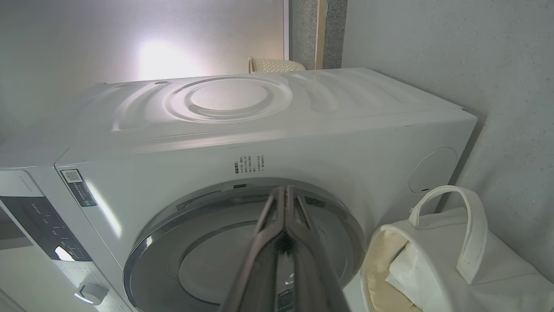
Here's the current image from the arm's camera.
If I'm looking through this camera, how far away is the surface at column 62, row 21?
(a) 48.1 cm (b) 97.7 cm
(b)
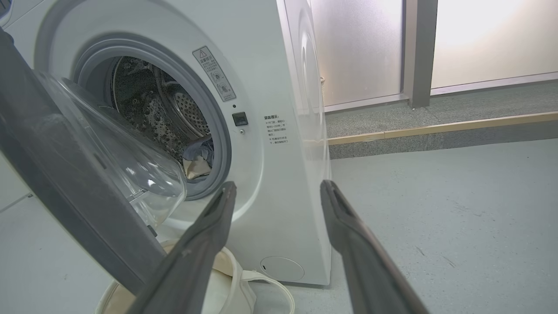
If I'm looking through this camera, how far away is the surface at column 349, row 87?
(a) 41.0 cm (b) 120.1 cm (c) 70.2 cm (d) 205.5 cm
(b)
